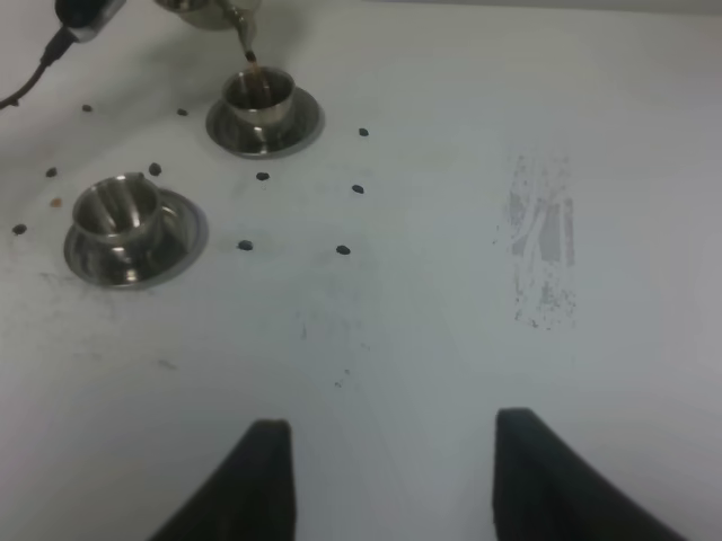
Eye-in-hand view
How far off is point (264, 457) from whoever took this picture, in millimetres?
100 millimetres.
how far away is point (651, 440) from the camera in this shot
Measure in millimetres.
It's 387 millimetres away.
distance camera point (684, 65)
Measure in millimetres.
Roughly 620 millimetres.
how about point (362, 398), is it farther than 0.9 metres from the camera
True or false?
False
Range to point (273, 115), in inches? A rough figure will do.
About 21 inches.
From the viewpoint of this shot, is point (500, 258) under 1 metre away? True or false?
True
